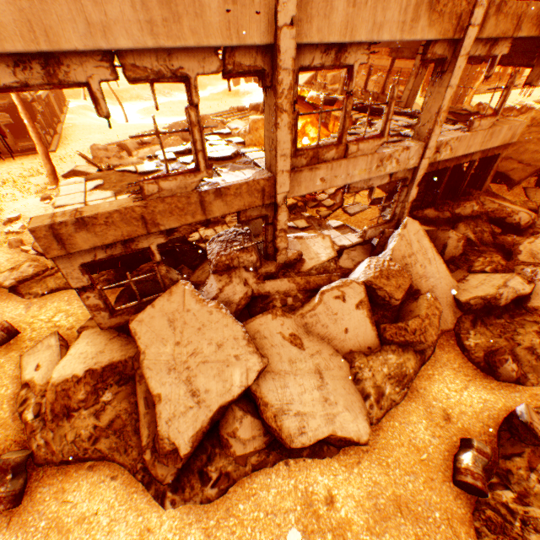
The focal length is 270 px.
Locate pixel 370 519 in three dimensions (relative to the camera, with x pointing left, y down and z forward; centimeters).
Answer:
(-175, 433, 469)

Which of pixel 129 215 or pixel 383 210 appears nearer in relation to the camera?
pixel 129 215

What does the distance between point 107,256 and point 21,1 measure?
3861mm

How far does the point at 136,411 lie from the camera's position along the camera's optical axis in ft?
19.2

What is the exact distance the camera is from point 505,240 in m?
9.27

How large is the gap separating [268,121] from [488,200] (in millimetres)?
9557

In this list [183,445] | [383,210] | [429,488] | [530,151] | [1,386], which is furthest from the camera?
[530,151]

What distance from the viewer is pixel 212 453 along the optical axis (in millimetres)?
5359

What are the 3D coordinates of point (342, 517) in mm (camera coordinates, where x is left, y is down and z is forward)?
(-1245, 4274, 4660)

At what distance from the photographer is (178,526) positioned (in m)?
4.86

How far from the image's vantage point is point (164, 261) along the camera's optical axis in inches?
357

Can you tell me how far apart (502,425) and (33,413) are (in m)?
10.1

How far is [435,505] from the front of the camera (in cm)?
503

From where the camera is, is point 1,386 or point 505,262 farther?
point 505,262

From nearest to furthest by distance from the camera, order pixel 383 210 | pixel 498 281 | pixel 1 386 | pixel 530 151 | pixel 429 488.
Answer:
pixel 429 488
pixel 1 386
pixel 498 281
pixel 383 210
pixel 530 151

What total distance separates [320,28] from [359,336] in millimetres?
6605

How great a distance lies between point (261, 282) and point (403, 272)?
399 cm

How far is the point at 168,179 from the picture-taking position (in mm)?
5324

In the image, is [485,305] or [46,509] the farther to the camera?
[485,305]

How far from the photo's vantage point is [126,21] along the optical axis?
3756 mm

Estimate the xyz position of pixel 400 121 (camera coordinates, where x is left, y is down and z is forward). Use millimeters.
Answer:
(-4847, -5506, 10039)

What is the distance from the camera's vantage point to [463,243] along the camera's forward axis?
8758 millimetres

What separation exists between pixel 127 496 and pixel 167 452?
1.79 m
